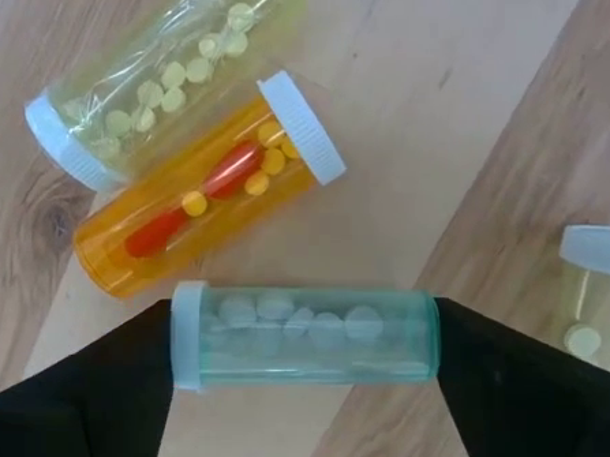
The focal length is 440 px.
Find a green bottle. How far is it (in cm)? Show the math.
Pixel: (303, 334)
Edge pixels: (305, 288), (305, 382)
Apparent size = 382 − 288 = 94 px
True size ≈ 2.3 cm
Distance from the camera = focal length × true size ÷ apparent size = 440 × 2.3 ÷ 94 = 10.8 cm
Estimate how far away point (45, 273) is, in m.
0.12
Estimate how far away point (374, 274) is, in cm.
11.9
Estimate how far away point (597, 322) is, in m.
0.12
